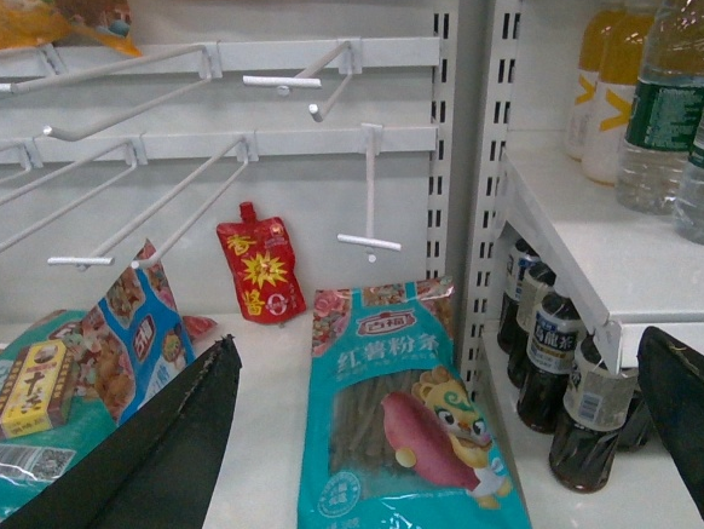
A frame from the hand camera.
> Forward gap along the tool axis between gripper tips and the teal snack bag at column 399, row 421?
The teal snack bag at column 399, row 421 is 251 millimetres ahead.
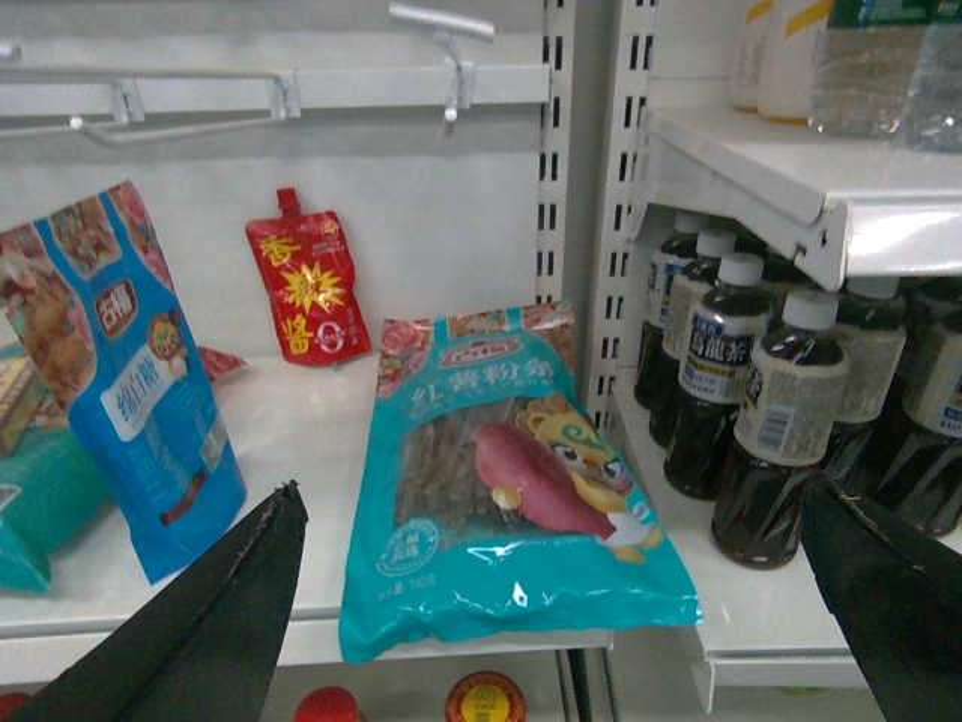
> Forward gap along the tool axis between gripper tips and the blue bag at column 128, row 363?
The blue bag at column 128, row 363 is 230 millimetres ahead.
